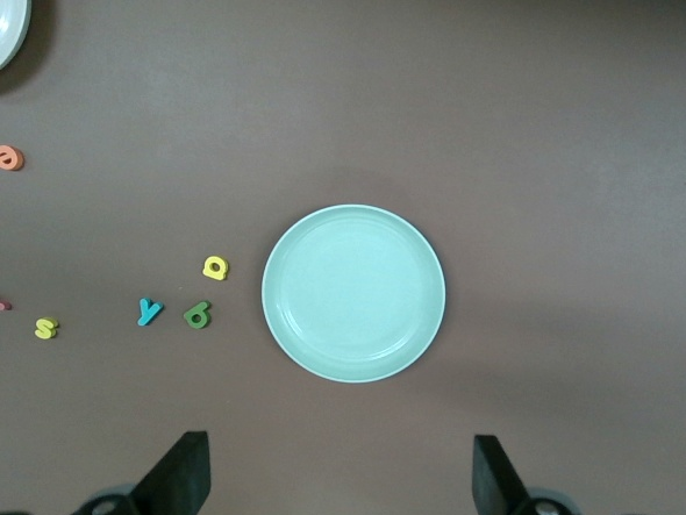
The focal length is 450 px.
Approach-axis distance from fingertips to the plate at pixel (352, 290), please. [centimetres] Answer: 34.5 centimetres
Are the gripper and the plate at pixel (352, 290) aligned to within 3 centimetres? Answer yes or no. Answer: Yes
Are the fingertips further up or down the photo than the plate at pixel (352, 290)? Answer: Down
